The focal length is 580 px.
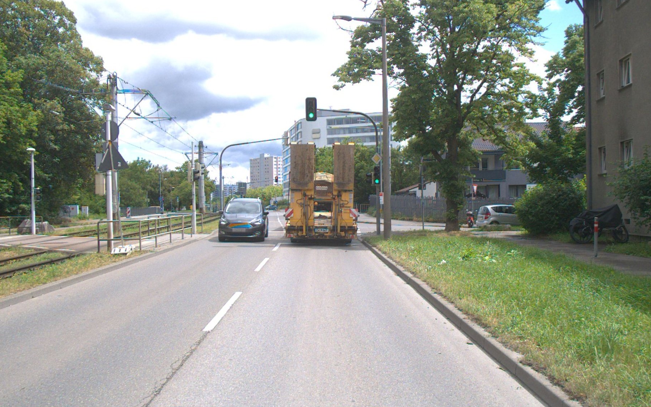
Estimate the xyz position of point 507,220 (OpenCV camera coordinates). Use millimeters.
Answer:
(11120, 1017, 35607)

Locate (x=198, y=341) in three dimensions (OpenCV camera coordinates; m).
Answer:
(-1.43, 1.47, 6.53)

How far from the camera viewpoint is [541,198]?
74.4 ft

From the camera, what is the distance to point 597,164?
75.3 feet

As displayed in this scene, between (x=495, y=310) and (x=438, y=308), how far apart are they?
1.70m

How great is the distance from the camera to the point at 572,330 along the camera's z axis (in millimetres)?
5806

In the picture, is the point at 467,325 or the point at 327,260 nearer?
the point at 467,325

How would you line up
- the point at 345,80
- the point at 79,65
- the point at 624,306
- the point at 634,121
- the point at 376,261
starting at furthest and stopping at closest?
the point at 79,65
the point at 345,80
the point at 634,121
the point at 376,261
the point at 624,306

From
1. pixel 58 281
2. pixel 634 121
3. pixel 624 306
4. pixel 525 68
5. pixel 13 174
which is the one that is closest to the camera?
pixel 624 306

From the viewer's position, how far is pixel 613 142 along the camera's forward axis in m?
21.4

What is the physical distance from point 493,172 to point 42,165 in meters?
38.8

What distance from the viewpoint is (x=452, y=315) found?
26.2 feet

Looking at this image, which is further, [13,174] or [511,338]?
[13,174]

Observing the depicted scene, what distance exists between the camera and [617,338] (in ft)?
16.6

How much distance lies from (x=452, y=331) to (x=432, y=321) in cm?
55

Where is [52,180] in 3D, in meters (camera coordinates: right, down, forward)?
(-21.83, -1.74, 46.56)

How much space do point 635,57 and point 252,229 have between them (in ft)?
48.4

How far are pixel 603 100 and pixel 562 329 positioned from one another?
19.0 m

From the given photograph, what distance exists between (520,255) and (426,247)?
4.04m

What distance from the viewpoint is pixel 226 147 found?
42.7m

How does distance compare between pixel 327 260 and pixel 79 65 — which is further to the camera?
pixel 79 65

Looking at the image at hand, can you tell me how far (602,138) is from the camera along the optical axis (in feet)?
73.3

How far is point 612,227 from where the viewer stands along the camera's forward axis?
19.1m
